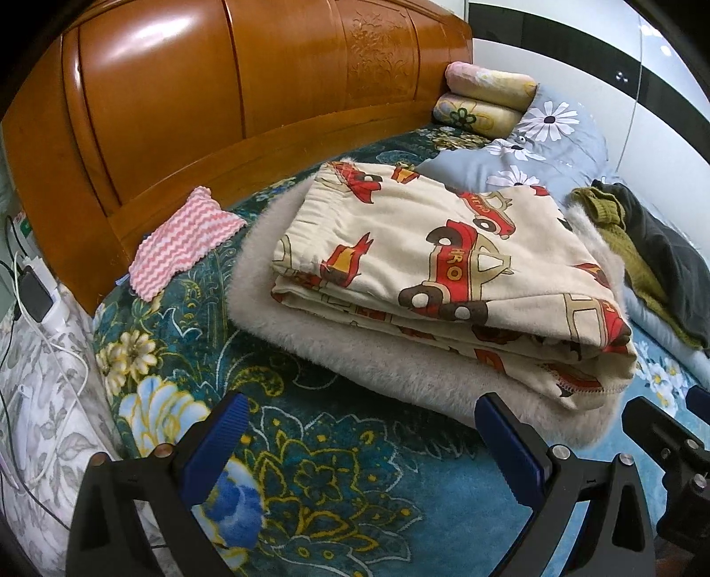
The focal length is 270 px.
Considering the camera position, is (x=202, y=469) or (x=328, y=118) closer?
(x=202, y=469)

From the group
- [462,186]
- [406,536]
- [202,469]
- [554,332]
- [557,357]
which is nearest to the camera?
[202,469]

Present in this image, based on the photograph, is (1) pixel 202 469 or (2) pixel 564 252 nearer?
(1) pixel 202 469

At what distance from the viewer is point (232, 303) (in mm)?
196

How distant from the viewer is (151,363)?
0.248 meters

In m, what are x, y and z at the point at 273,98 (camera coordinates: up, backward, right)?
(0.431, -0.405, -0.177)

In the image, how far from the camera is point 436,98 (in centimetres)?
82.9

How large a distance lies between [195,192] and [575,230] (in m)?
0.555

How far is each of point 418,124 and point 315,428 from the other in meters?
1.064

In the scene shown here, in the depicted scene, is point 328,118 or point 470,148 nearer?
point 328,118

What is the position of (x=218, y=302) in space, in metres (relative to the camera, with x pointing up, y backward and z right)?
(0.011, -0.309, -0.179)

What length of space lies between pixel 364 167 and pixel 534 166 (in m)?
0.539

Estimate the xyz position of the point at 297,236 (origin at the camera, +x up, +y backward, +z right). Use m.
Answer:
(0.047, -0.162, -0.040)

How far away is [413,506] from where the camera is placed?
7.14 inches

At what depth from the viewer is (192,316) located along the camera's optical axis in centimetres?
29.3

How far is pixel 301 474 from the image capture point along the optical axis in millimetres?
199

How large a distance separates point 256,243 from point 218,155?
1.201 ft

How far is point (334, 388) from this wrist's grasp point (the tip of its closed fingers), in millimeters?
131

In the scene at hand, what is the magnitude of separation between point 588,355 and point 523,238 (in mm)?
103

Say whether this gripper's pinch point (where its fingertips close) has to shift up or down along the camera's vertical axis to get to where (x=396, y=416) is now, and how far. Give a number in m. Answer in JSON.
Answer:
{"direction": "down", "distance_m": 0.061}

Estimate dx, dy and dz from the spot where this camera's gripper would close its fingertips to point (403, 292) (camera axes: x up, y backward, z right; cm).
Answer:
(4.5, -1.0, 2.2)

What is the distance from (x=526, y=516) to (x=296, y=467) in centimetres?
22.2

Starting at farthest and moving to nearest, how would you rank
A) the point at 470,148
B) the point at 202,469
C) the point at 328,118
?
the point at 470,148, the point at 328,118, the point at 202,469

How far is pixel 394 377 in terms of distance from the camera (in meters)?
0.166

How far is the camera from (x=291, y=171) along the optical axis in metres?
0.561

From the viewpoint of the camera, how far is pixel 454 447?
0.214m

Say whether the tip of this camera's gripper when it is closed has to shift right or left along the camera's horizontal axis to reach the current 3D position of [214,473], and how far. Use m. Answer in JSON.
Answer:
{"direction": "left", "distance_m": 0.051}
